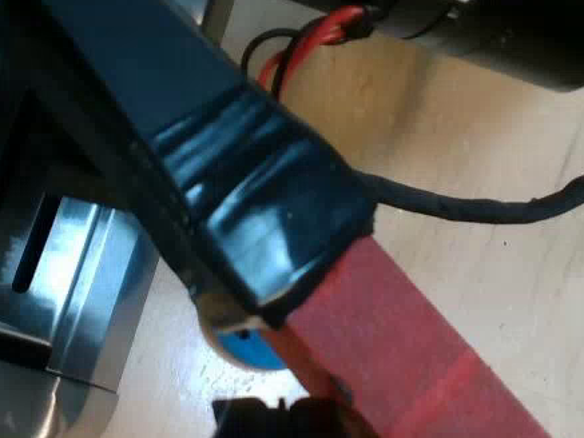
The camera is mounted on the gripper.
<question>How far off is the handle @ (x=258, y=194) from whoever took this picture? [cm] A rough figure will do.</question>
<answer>about 11 cm</answer>
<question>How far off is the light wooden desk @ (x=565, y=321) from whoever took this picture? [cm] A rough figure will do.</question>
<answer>about 34 cm</answer>
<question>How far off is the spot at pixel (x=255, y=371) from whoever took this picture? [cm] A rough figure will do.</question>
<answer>about 30 cm</answer>
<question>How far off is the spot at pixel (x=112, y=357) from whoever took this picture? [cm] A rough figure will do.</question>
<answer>about 26 cm</answer>
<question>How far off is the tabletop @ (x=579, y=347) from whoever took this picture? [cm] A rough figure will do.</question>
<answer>about 34 cm</answer>
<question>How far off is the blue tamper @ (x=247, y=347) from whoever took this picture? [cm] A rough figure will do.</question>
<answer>about 29 cm</answer>
